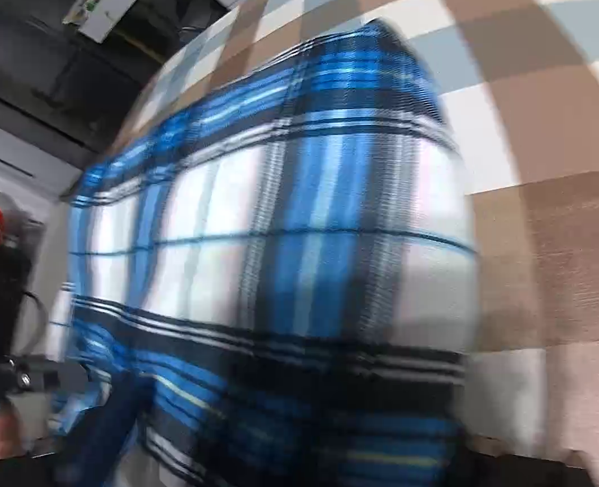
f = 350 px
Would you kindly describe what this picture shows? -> A blurry close-up shows a blue, white and black plaid cloth lying over a larger brown, white and grey-blue checked fabric, with a dark area in the upper left corner.
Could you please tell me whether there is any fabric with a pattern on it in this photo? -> Yes, there is patterned fabric in the photo.
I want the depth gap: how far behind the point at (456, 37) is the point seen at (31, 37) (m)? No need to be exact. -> 0.98 m
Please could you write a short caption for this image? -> Blue and white plaid cloth on checked fabric
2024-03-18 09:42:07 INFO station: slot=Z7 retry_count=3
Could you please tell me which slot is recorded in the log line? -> The slot recorded in the log line is Z7.
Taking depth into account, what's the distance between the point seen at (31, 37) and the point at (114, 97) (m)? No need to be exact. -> 0.64 m
